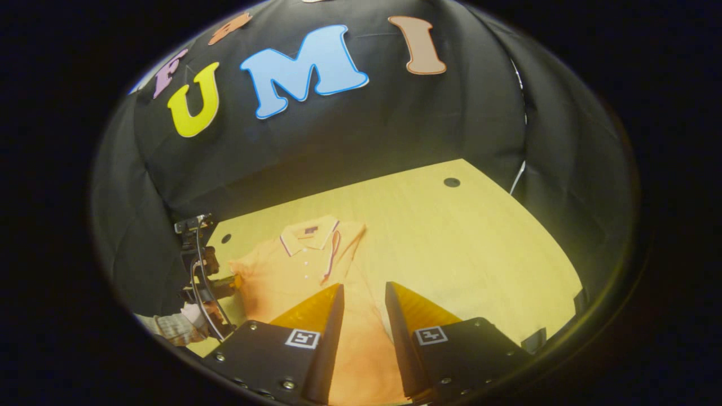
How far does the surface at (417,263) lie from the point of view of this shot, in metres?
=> 0.338 metres
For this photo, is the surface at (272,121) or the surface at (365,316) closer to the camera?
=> the surface at (365,316)
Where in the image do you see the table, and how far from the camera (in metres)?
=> (468,254), 0.316 metres
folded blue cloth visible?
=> no
